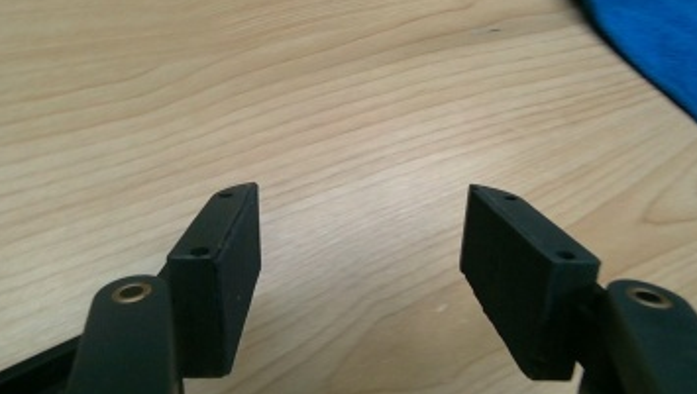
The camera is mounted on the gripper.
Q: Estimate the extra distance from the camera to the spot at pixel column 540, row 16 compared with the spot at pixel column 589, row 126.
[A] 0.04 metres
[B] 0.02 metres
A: [A]
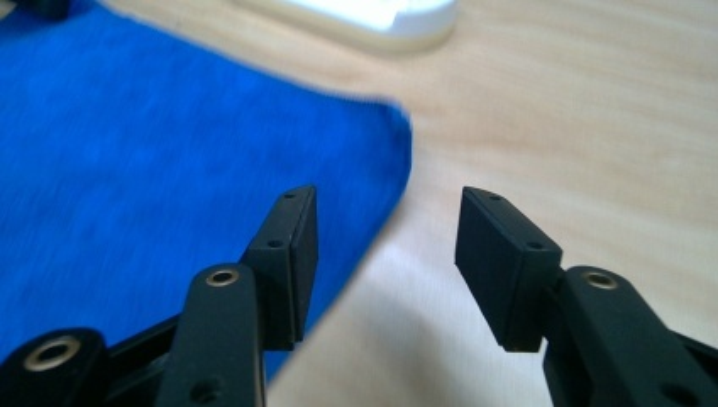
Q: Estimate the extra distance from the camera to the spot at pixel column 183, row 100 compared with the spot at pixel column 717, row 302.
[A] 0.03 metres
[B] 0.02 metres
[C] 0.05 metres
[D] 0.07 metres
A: [D]
